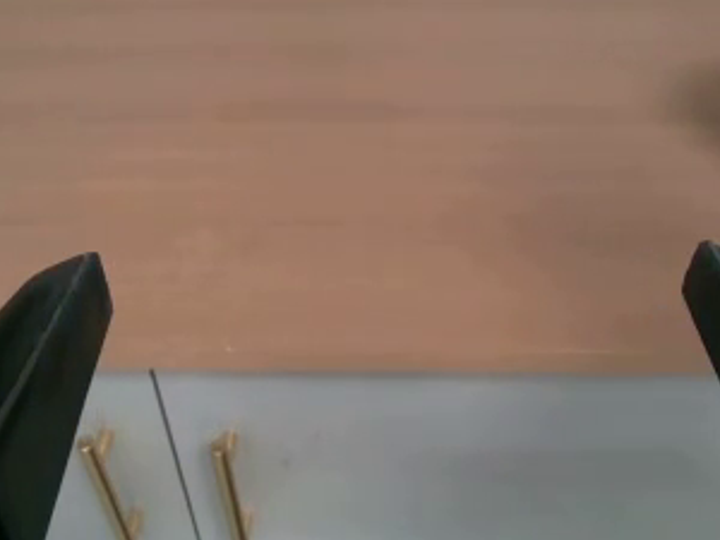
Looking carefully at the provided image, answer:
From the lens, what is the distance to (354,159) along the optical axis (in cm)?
55.9

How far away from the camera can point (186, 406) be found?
0.46 meters

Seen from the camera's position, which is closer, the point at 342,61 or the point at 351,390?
the point at 351,390

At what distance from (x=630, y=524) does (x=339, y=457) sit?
230 millimetres

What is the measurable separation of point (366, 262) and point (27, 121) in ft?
1.03

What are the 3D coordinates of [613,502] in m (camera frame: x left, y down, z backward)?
(-0.176, 0.163, -0.542)

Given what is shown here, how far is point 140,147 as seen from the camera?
1.878 feet

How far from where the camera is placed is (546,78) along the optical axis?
657mm

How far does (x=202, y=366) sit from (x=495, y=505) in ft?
0.81

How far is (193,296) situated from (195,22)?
0.40 m

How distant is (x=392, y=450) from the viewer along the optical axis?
0.49m

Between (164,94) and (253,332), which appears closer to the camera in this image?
(253,332)

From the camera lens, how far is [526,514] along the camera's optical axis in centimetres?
55.3

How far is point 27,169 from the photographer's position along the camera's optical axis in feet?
1.82

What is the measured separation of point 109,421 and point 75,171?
18.8 centimetres

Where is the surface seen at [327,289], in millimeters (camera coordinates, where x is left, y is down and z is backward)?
(20, 12, -452)

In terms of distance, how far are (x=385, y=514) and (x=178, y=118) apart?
336 millimetres

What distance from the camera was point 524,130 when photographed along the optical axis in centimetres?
58.8

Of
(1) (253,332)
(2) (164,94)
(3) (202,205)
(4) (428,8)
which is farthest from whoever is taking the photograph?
(4) (428,8)

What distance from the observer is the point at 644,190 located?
52.9cm

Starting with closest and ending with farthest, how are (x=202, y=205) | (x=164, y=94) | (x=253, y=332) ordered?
(x=253, y=332) → (x=202, y=205) → (x=164, y=94)

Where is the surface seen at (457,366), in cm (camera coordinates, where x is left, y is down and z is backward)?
(-5.1, 5.1, -41.4)
